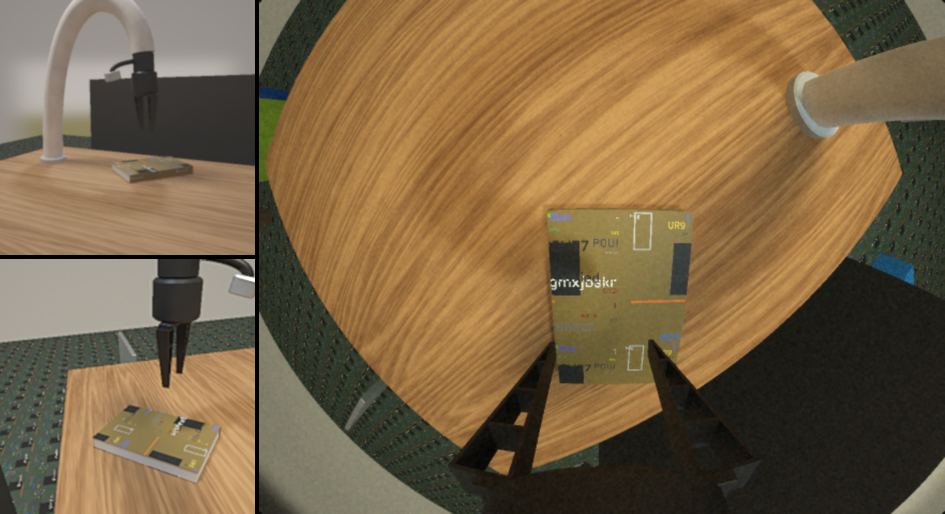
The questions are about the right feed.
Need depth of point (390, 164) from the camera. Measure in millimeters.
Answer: 253 millimeters
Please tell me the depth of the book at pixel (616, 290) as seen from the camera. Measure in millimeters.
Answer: 269 millimeters
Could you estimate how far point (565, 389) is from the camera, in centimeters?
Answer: 33.3 centimeters
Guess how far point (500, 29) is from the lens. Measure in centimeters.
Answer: 21.4 centimeters
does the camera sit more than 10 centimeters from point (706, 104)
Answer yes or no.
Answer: yes
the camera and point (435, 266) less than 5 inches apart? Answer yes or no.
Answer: no
